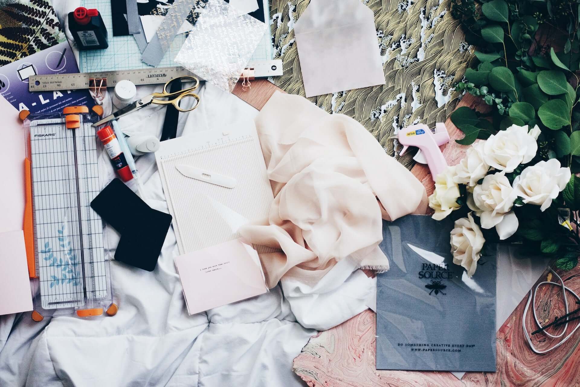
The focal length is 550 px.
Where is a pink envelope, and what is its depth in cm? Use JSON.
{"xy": [220, 275], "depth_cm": 96.8}
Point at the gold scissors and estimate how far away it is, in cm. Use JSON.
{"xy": [160, 100], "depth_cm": 100.7}
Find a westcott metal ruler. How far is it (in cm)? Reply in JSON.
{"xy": [131, 76], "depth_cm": 102.3}
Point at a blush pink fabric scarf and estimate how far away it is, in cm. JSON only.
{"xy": [325, 191], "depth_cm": 94.0}
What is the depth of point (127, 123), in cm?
101.5
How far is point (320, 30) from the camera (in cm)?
103.6
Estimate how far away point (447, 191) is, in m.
0.91
